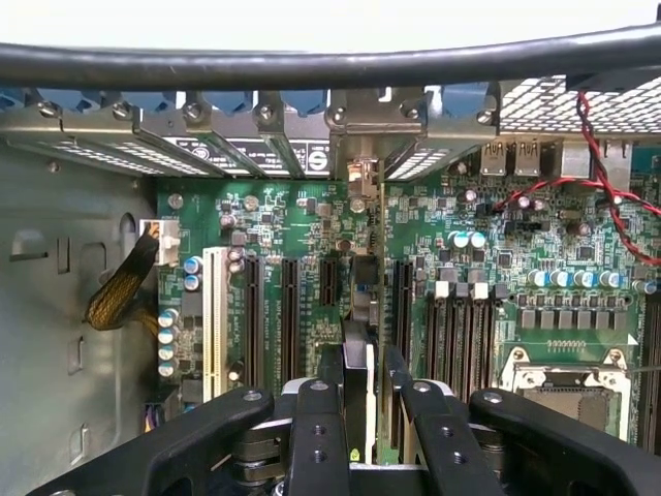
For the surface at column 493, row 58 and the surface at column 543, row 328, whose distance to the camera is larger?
The surface at column 543, row 328.
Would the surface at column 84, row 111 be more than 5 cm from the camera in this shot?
Yes.
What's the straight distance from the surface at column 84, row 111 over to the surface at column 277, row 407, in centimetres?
9.6 cm.
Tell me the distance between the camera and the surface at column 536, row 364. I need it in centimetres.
22.9 cm.
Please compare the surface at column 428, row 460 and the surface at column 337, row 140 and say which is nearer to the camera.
The surface at column 428, row 460.
